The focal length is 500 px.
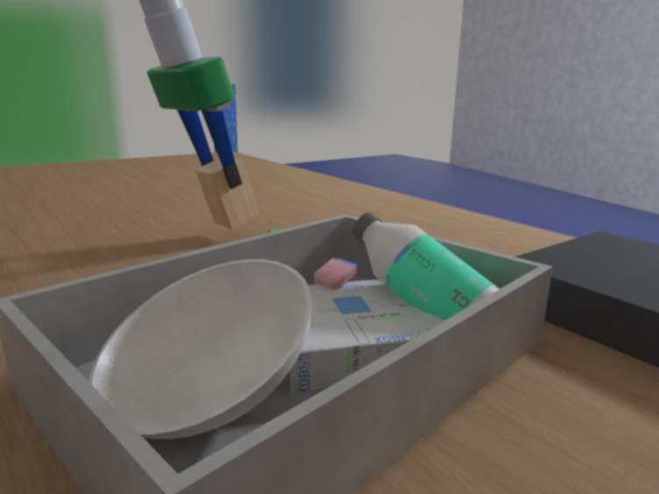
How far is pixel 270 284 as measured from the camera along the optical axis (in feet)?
1.366

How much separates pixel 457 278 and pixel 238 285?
7.45 inches

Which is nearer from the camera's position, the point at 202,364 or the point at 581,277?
the point at 202,364

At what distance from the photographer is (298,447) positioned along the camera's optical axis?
0.816 feet

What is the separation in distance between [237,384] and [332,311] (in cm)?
11.3

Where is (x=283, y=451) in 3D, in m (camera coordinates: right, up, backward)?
(-0.022, -0.098, -0.241)

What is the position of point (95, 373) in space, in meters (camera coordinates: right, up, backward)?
(-0.168, -0.091, -0.362)

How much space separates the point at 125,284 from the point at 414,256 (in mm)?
254

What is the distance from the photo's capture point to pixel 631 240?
62.6 centimetres

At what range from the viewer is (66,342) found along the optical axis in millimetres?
408

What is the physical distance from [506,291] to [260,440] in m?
0.248

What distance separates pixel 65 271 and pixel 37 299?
0.271 m

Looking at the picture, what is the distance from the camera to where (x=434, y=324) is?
42.2 cm

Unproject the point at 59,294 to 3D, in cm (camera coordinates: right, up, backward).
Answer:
(-21.2, -3.7, -39.5)

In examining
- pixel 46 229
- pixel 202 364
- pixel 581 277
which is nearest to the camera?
pixel 202 364

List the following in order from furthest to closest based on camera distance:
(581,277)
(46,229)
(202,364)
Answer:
(46,229), (581,277), (202,364)

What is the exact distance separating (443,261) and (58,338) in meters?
0.326

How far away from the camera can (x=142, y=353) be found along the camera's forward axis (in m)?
0.401

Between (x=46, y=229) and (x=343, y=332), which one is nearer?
(x=343, y=332)

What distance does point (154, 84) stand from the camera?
68.1 cm

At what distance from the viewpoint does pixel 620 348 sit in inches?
17.98

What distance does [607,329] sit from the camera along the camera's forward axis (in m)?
0.463
